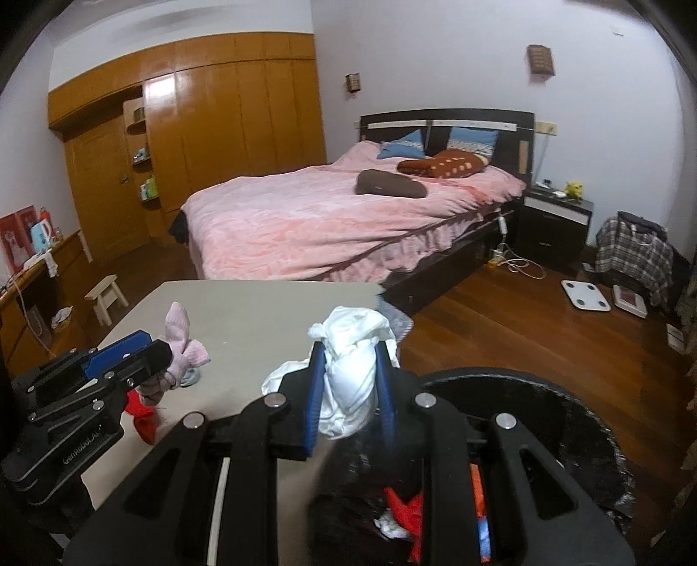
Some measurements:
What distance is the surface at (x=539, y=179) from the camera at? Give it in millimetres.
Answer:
Close to 1476 mm.
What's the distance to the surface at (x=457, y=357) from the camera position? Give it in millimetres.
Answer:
943 mm.
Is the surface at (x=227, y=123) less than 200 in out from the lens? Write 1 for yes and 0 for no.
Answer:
1
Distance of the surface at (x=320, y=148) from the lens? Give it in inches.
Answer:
The camera is 132.4 in from the surface at (x=320, y=148).
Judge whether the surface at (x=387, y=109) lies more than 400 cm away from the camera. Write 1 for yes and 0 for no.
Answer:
0
